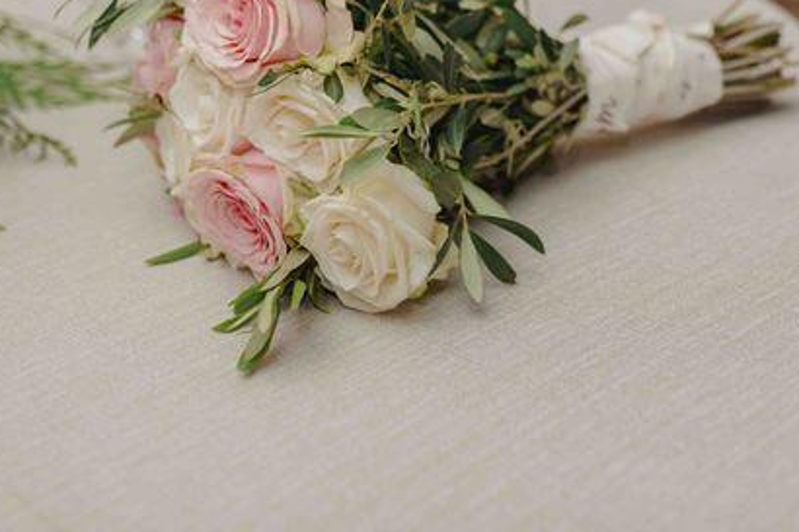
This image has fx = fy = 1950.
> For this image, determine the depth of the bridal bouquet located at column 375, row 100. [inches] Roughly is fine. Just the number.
43
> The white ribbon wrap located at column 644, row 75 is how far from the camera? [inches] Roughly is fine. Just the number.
50
